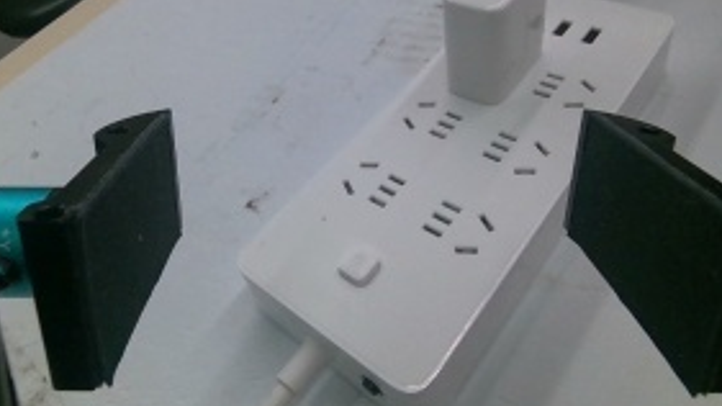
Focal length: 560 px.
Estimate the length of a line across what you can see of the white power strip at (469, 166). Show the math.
Physical span ≈ 8.8 cm
Edge pixels: (393, 106), (558, 237)
Span in pixels = sqrt((558 - 393)^2 + (237 - 106)^2) = 211 px
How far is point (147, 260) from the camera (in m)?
0.090
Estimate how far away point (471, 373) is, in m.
0.192
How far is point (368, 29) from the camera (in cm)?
35.3
